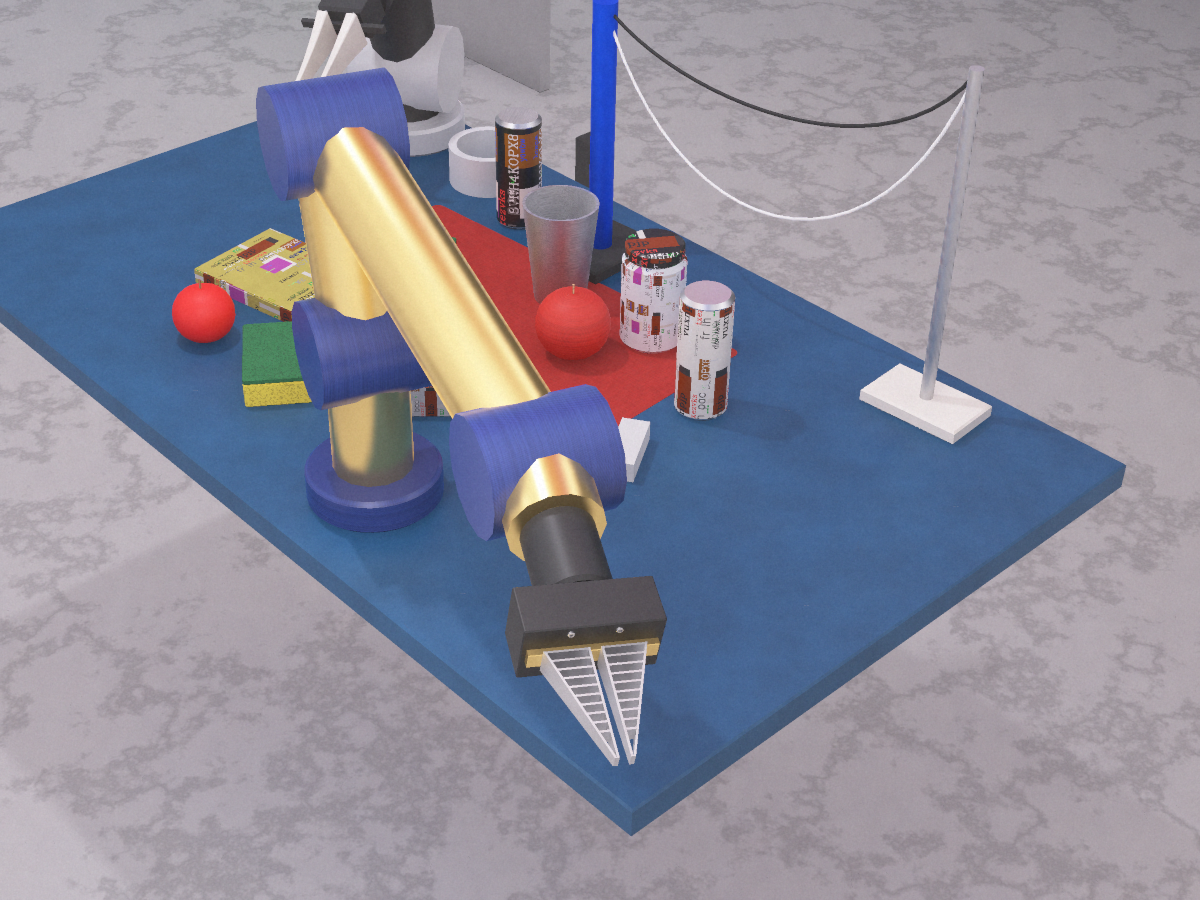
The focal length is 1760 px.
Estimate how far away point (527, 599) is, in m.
1.185
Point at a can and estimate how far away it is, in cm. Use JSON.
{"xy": [516, 162], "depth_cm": 199.6}
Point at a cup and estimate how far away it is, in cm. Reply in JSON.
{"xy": [560, 236], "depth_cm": 184.4}
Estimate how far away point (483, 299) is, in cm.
136.1
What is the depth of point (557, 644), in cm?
118.2
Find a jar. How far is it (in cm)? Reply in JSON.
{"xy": [652, 289], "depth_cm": 178.8}
